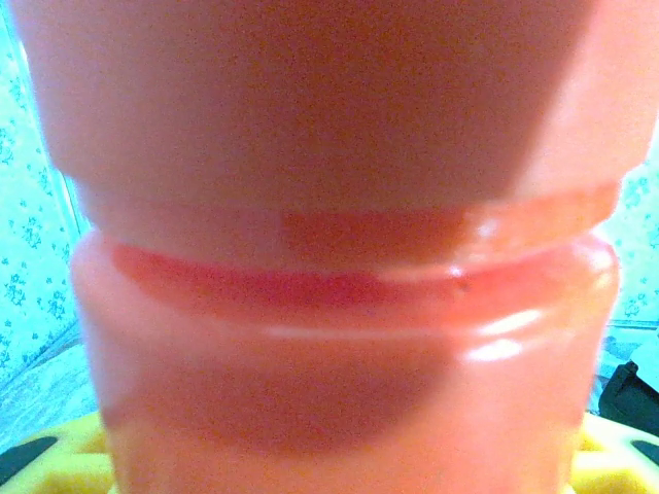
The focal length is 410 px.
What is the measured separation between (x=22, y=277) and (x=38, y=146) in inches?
7.83

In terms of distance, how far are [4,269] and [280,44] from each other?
2.271 ft

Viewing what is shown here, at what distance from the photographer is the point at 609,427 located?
0.223ft

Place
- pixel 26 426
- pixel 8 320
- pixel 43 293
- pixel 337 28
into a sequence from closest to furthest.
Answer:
pixel 337 28 < pixel 26 426 < pixel 8 320 < pixel 43 293

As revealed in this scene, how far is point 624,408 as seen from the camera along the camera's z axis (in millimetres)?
364

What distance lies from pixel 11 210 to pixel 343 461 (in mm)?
695

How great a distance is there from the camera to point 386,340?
0.161 ft

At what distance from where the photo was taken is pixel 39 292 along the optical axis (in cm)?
62.3

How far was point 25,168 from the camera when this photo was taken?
585 millimetres

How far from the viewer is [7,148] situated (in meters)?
0.557

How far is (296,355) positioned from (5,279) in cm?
68.8

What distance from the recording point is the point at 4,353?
0.564 meters

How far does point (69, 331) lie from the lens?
659mm

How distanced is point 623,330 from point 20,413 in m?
0.889

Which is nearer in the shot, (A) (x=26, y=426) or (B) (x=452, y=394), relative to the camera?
(B) (x=452, y=394)

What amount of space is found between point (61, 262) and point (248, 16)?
768 mm

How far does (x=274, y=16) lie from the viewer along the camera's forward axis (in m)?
0.040

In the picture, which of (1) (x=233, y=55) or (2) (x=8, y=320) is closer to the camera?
(1) (x=233, y=55)

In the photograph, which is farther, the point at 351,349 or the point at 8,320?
the point at 8,320

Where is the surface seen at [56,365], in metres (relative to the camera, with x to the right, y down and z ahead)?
(-0.402, 0.171, 0.577)

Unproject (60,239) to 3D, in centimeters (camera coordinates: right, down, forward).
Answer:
(-45.2, -1.4, 65.9)

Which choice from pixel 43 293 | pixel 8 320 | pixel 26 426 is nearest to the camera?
pixel 26 426

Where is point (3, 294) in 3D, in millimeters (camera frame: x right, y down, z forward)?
(-463, 66, 559)
